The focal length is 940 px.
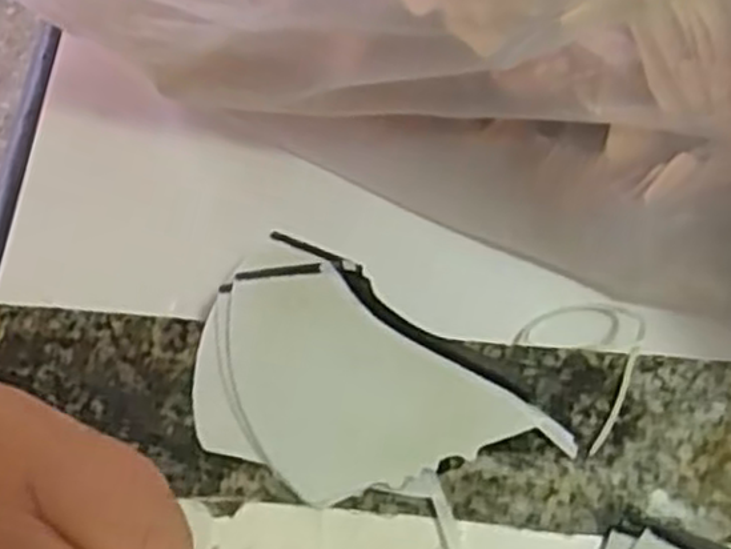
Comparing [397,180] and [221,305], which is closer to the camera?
[221,305]

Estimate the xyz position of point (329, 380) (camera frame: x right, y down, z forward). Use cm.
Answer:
(-1.0, 3.1, 27.7)

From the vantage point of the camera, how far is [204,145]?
0.357 metres

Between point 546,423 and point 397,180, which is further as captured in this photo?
point 397,180

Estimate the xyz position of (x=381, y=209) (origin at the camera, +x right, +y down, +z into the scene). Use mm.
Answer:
(6, -24, 344)

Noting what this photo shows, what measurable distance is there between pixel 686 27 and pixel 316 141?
5.39 inches

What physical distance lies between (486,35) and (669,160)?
71 mm

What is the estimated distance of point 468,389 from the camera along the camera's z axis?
0.894 ft

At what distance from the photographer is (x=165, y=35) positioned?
295mm

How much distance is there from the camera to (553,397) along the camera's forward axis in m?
0.278

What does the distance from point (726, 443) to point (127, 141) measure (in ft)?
0.774

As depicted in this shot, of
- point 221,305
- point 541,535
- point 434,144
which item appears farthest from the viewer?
point 434,144

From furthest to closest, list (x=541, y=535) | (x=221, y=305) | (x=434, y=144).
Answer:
1. (x=434, y=144)
2. (x=221, y=305)
3. (x=541, y=535)

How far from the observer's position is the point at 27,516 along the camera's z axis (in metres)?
0.211

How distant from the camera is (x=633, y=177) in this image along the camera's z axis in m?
0.289

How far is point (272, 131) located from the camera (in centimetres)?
35.0

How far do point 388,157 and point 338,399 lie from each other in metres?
0.102

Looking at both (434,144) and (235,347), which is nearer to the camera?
(235,347)

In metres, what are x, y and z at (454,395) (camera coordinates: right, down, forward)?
(0.026, 0.035, 0.271)

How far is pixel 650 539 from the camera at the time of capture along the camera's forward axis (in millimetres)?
253

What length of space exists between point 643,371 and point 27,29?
126.3 cm

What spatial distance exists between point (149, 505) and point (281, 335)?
0.074 m

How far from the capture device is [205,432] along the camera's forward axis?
275 millimetres
